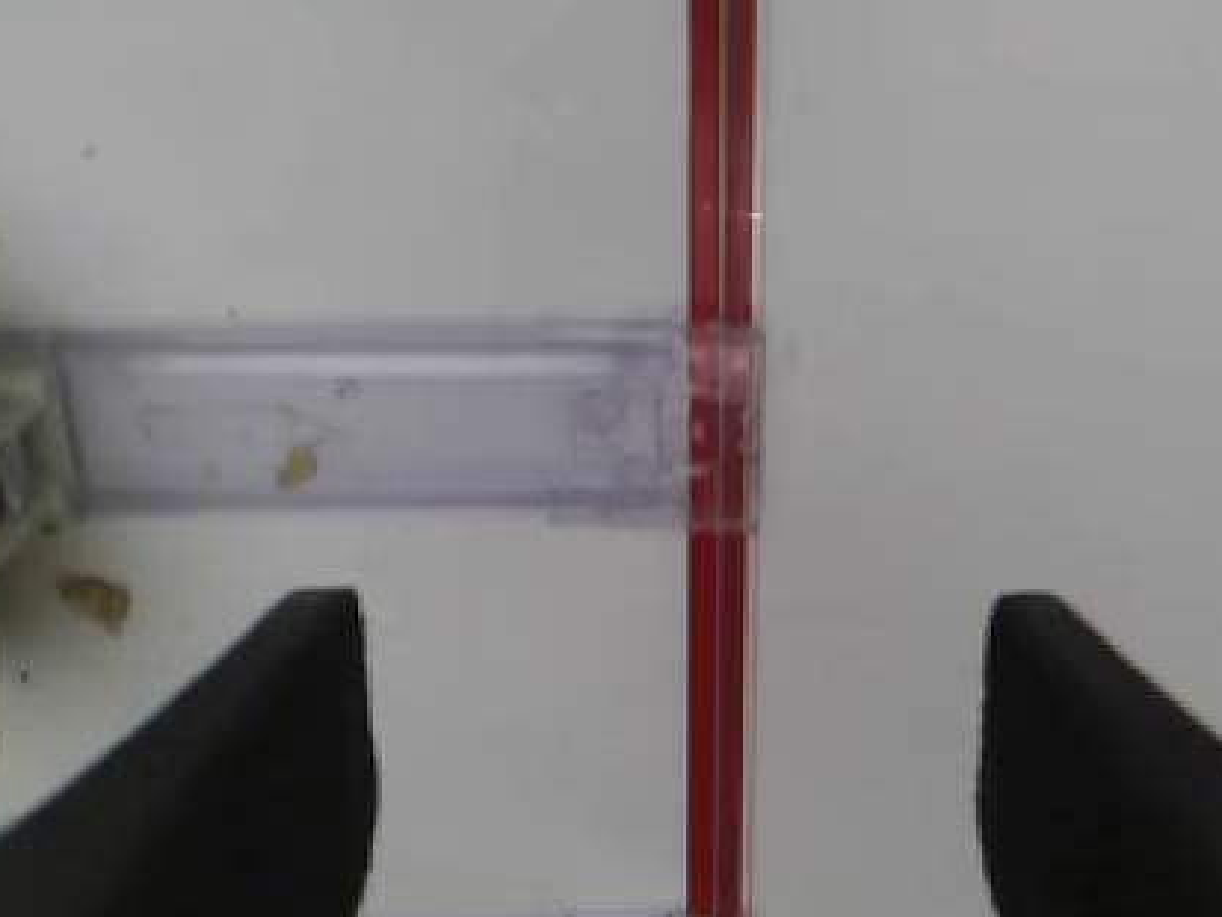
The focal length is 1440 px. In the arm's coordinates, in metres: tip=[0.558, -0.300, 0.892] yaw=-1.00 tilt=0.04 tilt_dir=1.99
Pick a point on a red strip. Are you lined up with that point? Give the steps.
Red strip: pixel (726, 87)
Going straight down, the gripper lands at: (706, 235)
Error right in the picture: about 0.003 m
Error up in the picture: about 0.024 m
Picture right, in the arm's axes = (cos(yaw), sin(yaw)) = (cos(-1.00), sin(-1.00)) = (0.540, -0.841)
Picture up, in the arm's axes = (-sin(yaw), cos(yaw)) = (0.841, 0.540)
Move = error right * picture right + error up * picture up = 0.003 * (0.540, -0.841) + 0.024 * (0.841, 0.540) = (0.022, 0.010) m
Goal = tip + move = (0.558, -0.300) + (0.022, 0.010) = (0.580, -0.290) m
Length of the move = sqrt(0.022^2 + 0.010^2) = 0.024 m
Lined up (within 0.02 m)? 0.024 >= 0.02, so no
